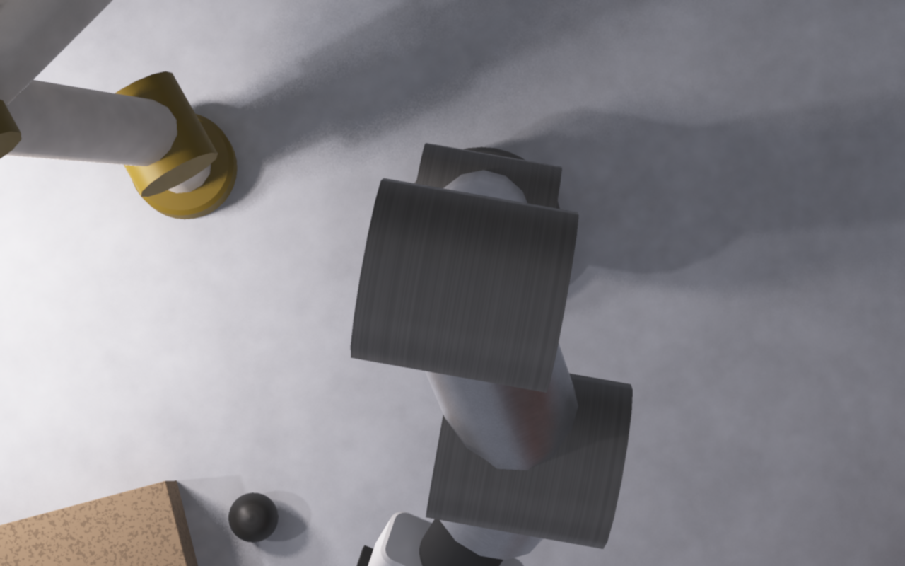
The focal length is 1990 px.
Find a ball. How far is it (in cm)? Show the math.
Position in the image: (253, 517)
Edge pixels: (228, 517), (278, 517)
Size in the image = 278 - 228 = 50 px
True size ~ 4.2 cm
Distance = focal length * true size / size in the image = 1990 * 4.2 / 50 = 167.2 cm
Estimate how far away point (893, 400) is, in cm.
174.2
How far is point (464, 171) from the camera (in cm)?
162.1
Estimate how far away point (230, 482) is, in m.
1.735
